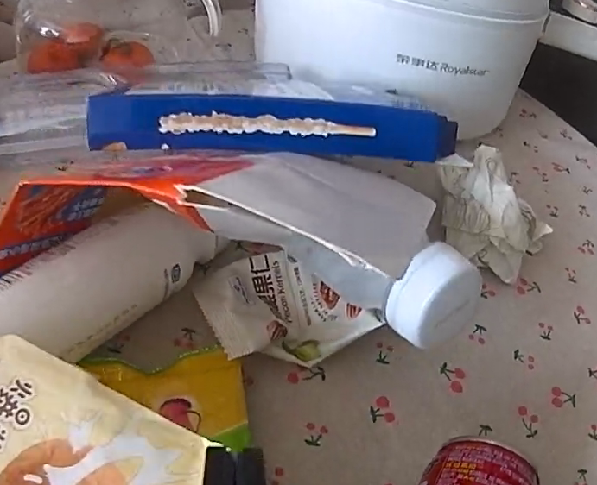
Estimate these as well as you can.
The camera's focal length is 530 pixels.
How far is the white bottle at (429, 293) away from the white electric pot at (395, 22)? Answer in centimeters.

19.2 cm

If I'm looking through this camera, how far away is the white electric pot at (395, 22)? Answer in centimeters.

30.2 cm

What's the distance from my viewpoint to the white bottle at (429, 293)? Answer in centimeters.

18.6 cm

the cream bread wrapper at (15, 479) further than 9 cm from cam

yes

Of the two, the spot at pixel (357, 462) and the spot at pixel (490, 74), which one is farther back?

the spot at pixel (490, 74)

